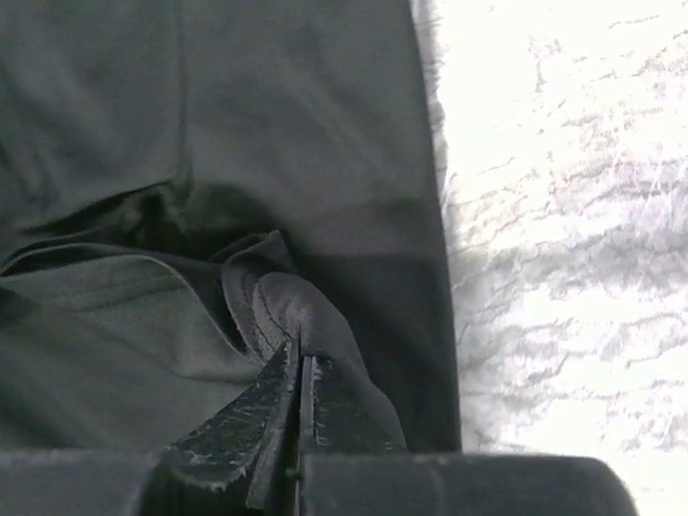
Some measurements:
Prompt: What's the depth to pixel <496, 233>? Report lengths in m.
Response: 0.186 metres.

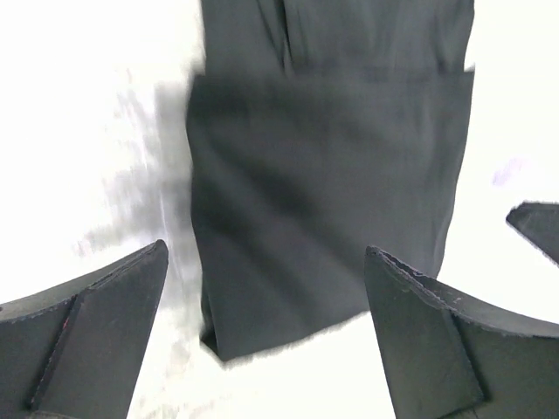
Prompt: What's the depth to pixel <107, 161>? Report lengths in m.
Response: 0.175 metres.

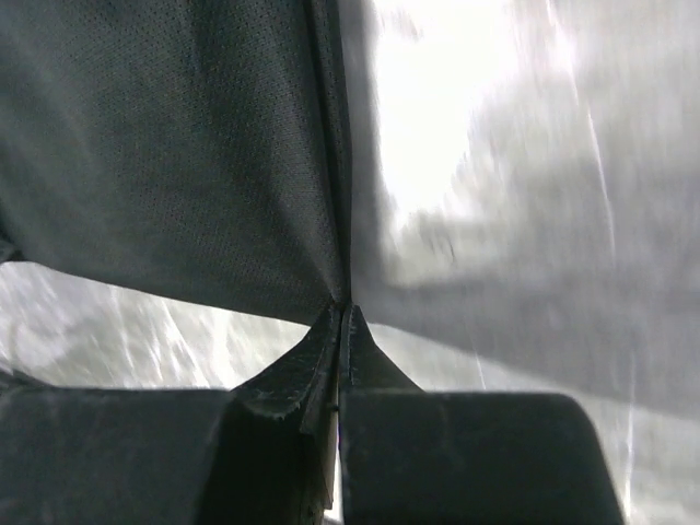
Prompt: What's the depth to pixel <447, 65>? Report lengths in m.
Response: 0.098 metres.

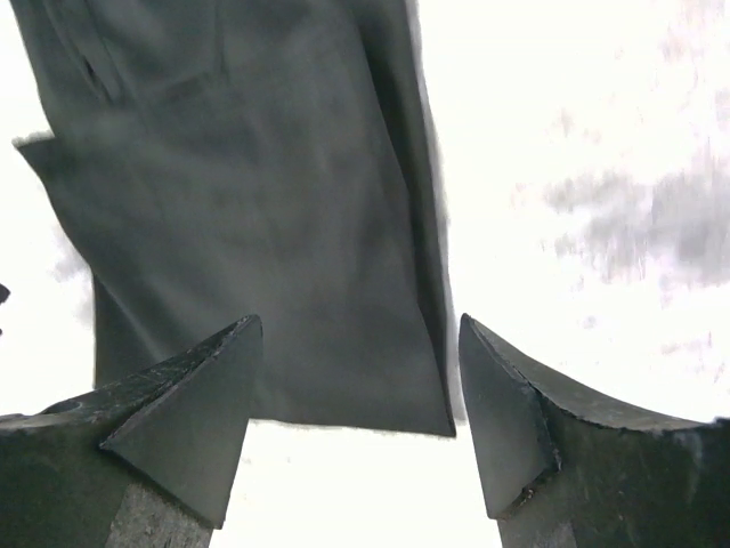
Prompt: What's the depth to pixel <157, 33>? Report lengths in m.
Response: 0.219 metres.

